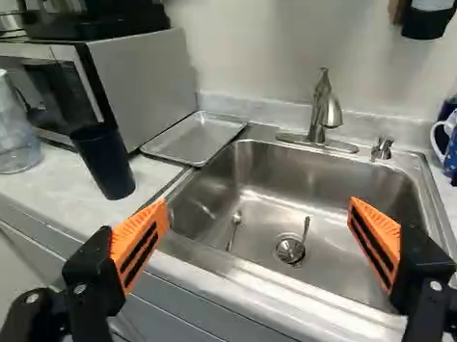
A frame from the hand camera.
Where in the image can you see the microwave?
(98, 75)
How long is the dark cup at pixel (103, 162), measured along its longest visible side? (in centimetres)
18.0
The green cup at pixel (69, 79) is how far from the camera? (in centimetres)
not in frame
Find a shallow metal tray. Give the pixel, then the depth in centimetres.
(193, 137), 78.7 cm
